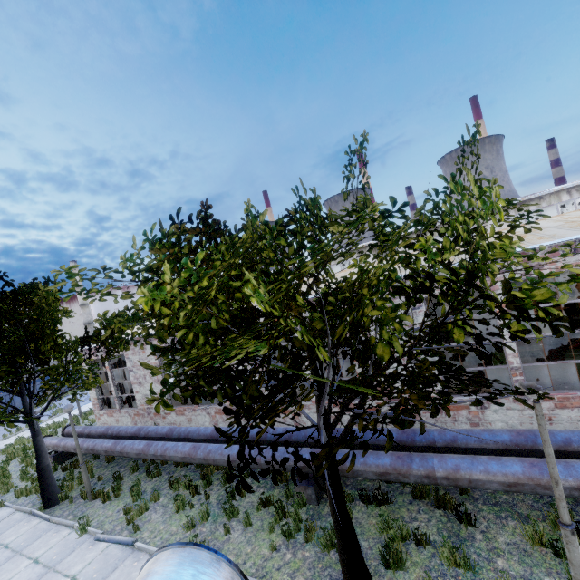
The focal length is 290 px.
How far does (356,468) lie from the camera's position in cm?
673

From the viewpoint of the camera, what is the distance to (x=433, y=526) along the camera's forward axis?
601cm

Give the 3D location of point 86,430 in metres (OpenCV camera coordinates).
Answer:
(-9.93, 6.83, 14.15)

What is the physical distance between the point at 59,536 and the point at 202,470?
4303mm

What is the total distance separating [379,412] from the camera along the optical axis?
11.3 ft

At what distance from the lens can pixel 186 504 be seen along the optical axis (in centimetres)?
857

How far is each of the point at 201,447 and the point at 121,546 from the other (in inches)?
113

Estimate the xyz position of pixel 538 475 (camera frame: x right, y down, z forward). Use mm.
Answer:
(4463, 3325, 5203)

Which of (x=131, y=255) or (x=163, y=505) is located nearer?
(x=131, y=255)

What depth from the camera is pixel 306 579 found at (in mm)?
5582

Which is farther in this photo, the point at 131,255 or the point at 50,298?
the point at 50,298

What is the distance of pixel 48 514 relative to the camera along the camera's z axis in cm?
997

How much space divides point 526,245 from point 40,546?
16.2 m

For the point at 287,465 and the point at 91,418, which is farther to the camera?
the point at 91,418

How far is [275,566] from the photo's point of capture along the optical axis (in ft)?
19.7

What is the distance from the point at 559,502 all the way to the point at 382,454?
3.17m

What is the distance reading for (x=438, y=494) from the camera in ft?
21.2

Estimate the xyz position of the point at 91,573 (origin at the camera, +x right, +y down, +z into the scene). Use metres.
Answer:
(-4.81, 6.85, 7.02)

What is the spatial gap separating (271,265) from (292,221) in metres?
2.56

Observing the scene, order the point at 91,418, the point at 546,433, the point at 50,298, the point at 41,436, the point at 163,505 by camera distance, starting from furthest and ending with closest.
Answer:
the point at 91,418 > the point at 50,298 > the point at 41,436 > the point at 163,505 > the point at 546,433

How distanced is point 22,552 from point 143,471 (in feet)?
11.7

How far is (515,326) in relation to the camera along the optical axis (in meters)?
3.06

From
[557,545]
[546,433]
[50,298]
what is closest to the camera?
[546,433]
